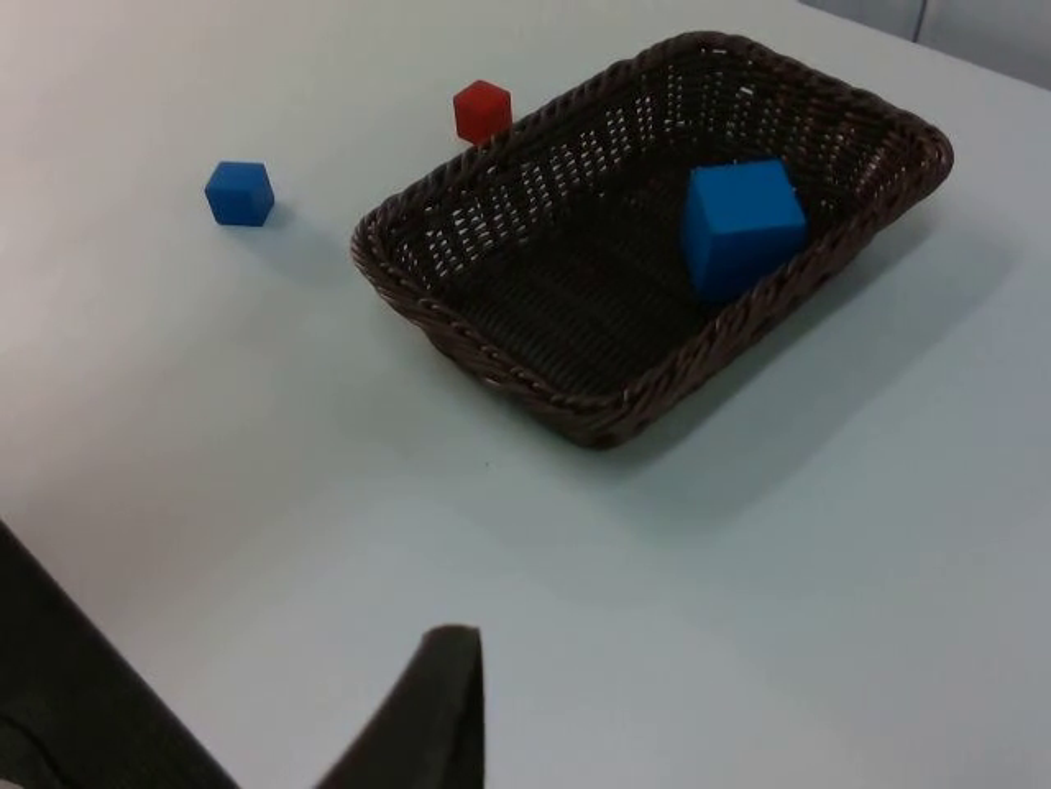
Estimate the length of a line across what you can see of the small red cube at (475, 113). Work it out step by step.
Real size: about 3.8 cm
Edge pixels: (454, 113), (511, 113)
Size in the image = 511 - 454 = 57 px
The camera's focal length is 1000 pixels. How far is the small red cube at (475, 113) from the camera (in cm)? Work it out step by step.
Depth = focal length * real size / size in the image = 1000 * 3.8 / 57 = 66.7 cm
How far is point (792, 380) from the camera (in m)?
0.52
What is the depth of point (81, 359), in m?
0.56
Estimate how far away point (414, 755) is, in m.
0.08
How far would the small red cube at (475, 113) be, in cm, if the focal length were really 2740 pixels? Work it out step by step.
Depth = focal length * real size / size in the image = 2740 * 3.8 / 57 = 182.7 cm
